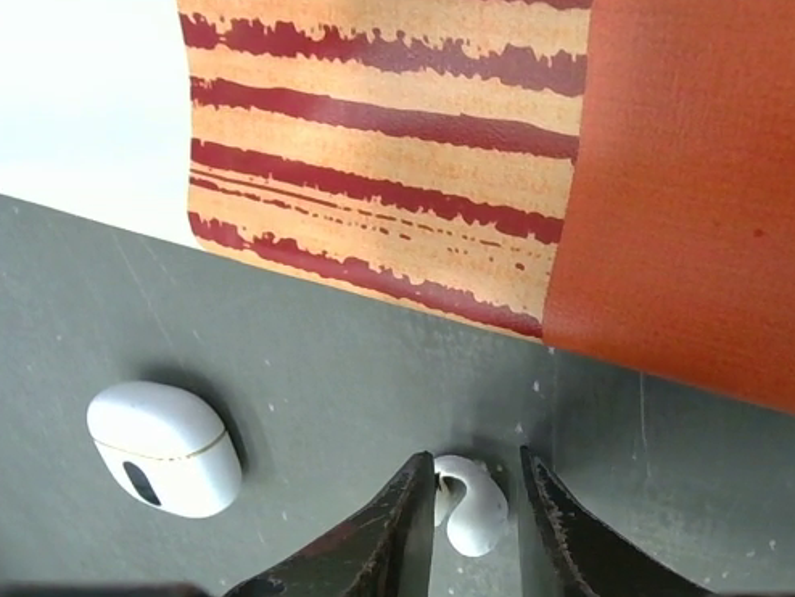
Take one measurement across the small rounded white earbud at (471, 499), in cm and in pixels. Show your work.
Real size ≈ 2.4 cm
Endpoints: (471, 461), (471, 555)
Apparent size = 555 - 461 = 94 px
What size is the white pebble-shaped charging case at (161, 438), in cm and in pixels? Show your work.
Real size ≈ 4.8 cm
Endpoints: (133, 381), (200, 516)
Apparent size = sqrt((200 - 133)^2 + (516 - 381)^2) = 151 px
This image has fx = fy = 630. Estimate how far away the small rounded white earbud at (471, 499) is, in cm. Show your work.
Distance = focal length * real size / apparent size = 630 * 2.4 / 94 = 16.1 cm
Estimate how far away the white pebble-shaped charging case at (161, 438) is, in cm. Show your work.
Distance = focal length * real size / apparent size = 630 * 4.8 / 151 = 20.0 cm
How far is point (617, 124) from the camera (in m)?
0.100
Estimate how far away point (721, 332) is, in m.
0.106
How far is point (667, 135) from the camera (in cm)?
9.8
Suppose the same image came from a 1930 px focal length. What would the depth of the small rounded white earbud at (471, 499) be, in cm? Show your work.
Distance = focal length * real size / apparent size = 1930 * 2.4 / 94 = 49.3 cm
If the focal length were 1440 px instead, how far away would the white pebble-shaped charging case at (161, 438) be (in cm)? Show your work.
Distance = focal length * real size / apparent size = 1440 * 4.8 / 151 = 45.8 cm
